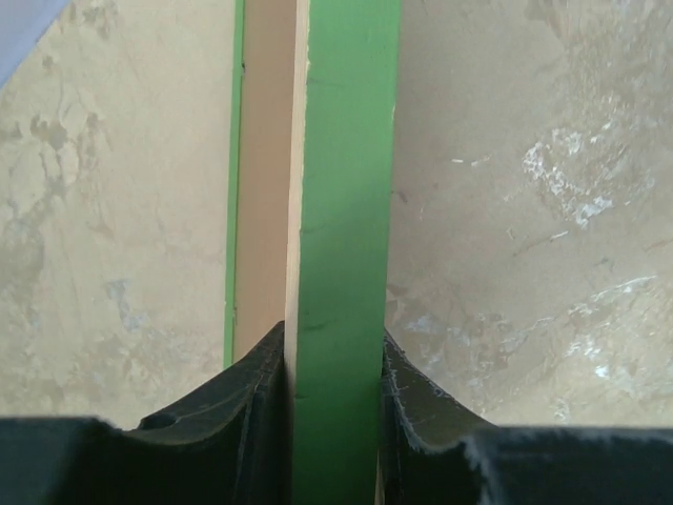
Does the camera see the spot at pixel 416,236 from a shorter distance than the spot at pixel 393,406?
no

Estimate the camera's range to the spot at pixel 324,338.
10.1 centimeters

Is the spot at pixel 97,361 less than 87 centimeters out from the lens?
yes

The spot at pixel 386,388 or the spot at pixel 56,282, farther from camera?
the spot at pixel 56,282

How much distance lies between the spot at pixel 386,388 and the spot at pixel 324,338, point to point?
1.7 centimeters

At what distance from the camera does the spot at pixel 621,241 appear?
33.3 centimeters

